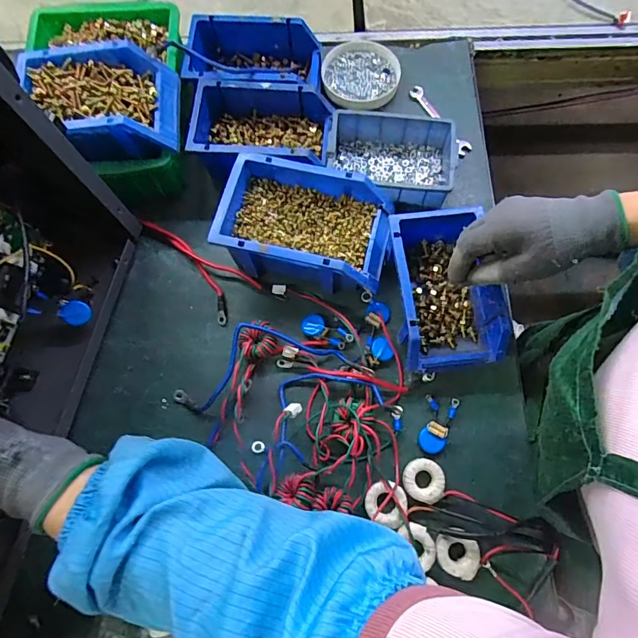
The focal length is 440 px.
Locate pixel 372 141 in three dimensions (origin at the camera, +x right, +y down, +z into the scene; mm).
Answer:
(68, -225, 550)

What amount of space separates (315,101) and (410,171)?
14.3cm

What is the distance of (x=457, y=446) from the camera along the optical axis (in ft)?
1.478

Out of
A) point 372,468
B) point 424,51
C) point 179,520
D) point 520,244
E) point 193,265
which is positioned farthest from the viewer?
point 424,51

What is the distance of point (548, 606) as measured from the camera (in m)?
0.399

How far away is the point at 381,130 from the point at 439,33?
230 millimetres

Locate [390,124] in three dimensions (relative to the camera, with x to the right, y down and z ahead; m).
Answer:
(0.087, -0.237, 0.529)

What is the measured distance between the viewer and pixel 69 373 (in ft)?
1.633

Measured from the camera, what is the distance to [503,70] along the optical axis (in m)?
0.662

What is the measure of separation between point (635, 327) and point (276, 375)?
33.6 cm

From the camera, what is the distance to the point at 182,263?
0.527 meters

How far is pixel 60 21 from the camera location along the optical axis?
0.558 meters

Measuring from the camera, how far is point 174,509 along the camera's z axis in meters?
0.286

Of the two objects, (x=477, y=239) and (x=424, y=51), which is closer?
(x=477, y=239)

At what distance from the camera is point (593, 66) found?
25.96 inches

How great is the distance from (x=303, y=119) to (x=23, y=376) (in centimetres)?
42.9

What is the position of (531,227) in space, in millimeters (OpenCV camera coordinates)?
(178, -77, 357)

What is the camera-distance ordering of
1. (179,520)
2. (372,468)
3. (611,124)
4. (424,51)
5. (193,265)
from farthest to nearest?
(611,124) > (424,51) > (193,265) > (372,468) > (179,520)

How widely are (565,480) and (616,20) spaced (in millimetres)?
712

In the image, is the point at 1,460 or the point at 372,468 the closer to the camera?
the point at 1,460

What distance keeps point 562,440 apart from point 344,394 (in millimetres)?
247

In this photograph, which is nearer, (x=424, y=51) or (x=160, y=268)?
(x=160, y=268)

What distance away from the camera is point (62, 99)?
1.509 ft
